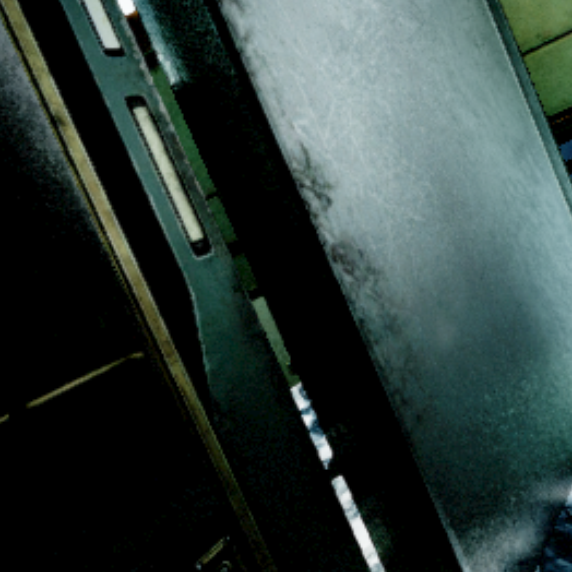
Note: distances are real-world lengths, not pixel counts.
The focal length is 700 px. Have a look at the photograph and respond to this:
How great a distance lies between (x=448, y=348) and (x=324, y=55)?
2.13 ft

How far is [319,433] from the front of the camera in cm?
395

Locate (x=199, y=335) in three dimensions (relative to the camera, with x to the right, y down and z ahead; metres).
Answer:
(-0.13, 0.08, 1.05)

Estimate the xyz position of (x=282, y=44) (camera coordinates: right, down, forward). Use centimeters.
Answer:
(-1, -44, 133)

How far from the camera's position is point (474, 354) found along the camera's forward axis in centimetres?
157

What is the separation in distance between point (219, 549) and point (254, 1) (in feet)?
3.10

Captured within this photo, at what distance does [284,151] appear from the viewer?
122cm

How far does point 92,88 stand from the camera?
3.40 feet

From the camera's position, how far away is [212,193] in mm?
4924

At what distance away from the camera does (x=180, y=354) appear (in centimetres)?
101

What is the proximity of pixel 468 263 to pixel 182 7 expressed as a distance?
2.90 feet

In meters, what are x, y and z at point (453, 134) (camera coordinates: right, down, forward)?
(0.43, -0.39, 1.87)

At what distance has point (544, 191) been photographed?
236cm

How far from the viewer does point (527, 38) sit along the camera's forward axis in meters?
4.34

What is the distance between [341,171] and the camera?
53.3 inches
